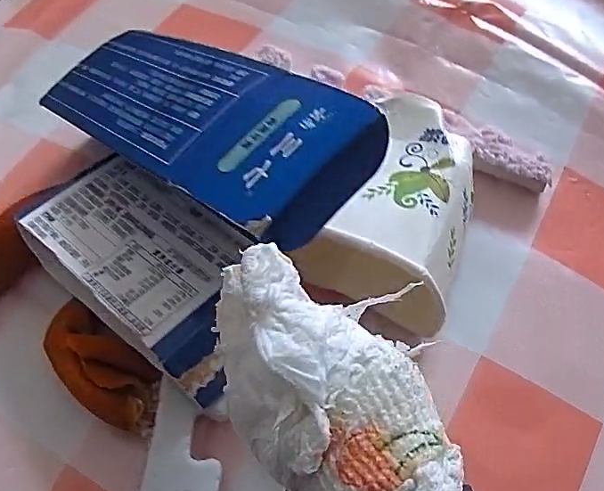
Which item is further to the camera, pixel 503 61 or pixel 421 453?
pixel 503 61

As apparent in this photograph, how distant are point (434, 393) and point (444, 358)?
0.046 feet

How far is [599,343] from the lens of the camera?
19.6 cm

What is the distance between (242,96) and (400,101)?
0.228ft

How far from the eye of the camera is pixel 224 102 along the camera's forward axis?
0.18m

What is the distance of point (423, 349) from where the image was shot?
19.3 centimetres

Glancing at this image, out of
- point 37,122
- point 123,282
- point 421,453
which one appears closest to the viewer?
point 421,453

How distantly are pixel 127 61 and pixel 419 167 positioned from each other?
0.412 feet

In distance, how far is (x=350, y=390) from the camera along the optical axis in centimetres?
10.2

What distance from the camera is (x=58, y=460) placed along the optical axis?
17.2 centimetres

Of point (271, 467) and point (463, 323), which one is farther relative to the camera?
point (463, 323)

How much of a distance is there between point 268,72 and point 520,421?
0.498 feet

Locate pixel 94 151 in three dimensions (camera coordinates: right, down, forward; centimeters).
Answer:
(-9.6, -4.7, 24.3)

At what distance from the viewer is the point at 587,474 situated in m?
0.17

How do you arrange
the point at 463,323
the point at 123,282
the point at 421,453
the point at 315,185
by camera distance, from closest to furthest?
1. the point at 421,453
2. the point at 315,185
3. the point at 123,282
4. the point at 463,323

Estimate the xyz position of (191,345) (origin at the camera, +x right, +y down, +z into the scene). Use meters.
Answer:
(-0.034, 0.029, 0.163)

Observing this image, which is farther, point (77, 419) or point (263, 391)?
point (77, 419)

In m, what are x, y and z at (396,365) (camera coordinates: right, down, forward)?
(0.019, 0.024, 0.106)

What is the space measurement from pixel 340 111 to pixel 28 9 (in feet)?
0.89

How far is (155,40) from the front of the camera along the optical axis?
0.22 meters

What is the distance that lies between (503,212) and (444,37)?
11.2 centimetres

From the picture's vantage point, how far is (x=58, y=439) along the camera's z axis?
176mm

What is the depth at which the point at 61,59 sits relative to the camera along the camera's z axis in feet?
0.91
